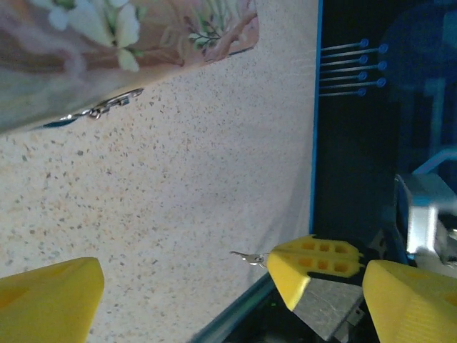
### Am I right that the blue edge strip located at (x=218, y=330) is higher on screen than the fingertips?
No

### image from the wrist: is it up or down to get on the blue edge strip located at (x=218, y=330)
Down

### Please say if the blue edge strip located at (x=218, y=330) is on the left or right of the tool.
Left

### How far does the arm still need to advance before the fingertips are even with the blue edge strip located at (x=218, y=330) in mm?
139 millimeters

